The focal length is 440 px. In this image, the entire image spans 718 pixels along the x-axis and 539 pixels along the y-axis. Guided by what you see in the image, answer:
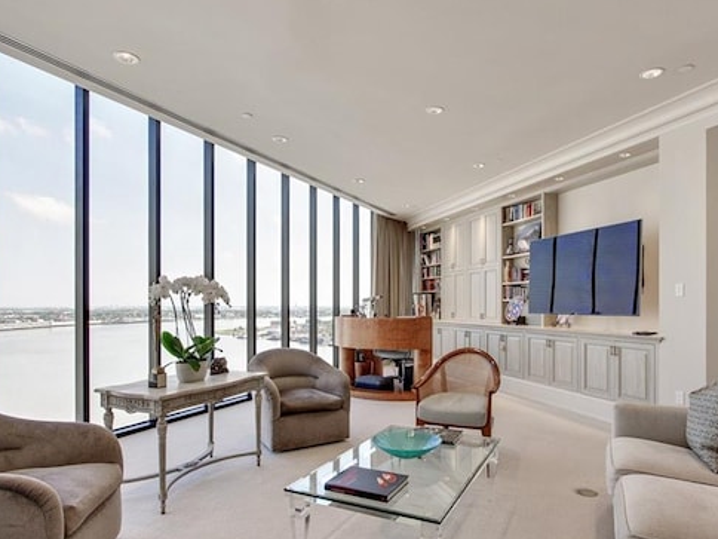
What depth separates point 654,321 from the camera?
13.8ft

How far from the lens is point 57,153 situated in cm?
374

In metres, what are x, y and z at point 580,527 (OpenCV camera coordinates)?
(1.19, 1.38, 2.20)

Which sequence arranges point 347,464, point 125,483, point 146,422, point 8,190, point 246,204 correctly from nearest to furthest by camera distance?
point 347,464 → point 125,483 → point 8,190 → point 146,422 → point 246,204

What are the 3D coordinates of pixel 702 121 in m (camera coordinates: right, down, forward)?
(2.77, -1.19, 3.37)

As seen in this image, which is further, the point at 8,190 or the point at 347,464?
the point at 8,190

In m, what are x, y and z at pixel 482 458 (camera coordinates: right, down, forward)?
(0.70, 1.06, 2.36)

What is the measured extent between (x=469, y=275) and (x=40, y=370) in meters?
5.55

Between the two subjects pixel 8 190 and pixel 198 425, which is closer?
pixel 8 190

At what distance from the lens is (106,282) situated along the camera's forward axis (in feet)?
13.2

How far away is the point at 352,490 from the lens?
1.89 m

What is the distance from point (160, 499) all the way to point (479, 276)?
534 centimetres

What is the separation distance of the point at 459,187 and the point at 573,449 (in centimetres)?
383

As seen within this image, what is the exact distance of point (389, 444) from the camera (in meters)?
2.38

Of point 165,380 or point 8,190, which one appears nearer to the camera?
point 165,380

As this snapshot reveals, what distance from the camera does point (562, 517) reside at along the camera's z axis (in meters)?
2.31

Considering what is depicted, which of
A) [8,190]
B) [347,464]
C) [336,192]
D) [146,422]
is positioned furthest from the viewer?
[336,192]

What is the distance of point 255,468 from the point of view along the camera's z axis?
3.19m

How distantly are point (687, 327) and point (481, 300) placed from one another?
3.38 m

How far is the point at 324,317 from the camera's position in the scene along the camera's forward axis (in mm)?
6687

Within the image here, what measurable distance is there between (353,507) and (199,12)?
105 inches

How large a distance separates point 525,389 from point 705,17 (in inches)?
166

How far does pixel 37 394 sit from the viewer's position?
3572 mm
